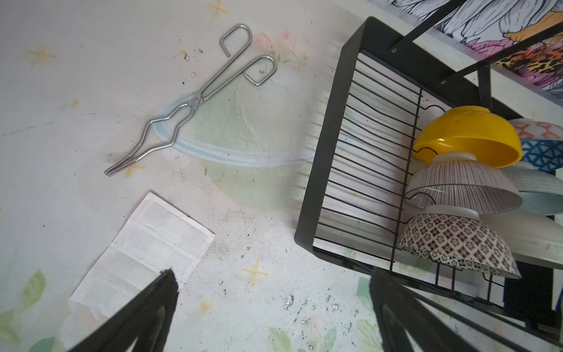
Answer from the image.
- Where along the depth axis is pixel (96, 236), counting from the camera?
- 206 mm.
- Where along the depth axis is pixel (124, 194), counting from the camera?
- 216 mm.
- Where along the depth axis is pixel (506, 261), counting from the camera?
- 193 mm.
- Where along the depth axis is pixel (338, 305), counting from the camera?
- 276 mm.
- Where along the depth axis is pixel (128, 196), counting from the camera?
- 217 mm.
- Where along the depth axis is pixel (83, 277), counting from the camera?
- 200 mm.
